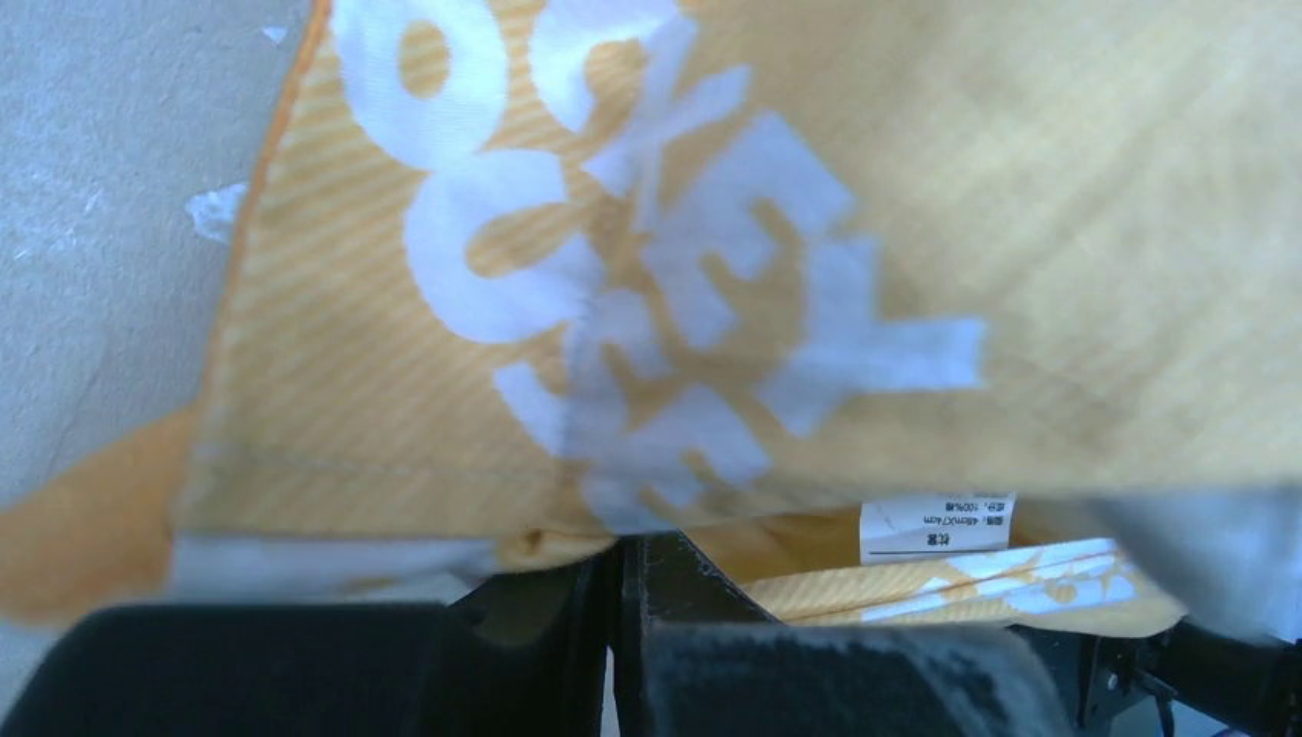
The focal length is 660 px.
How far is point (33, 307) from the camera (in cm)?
13.0
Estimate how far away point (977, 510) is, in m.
0.161
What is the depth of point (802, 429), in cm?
15.2
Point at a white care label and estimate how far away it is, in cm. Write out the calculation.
Location: (932, 524)
Edge pixels: (933, 495), (939, 556)
Size in the image = √((939 - 933)² + (556 - 495)²) = 61 px
Physical size ≈ 1.5 cm
Distance from the camera = focal length × physical size / size in the image = 660 × 1.5 / 61 = 16.2 cm
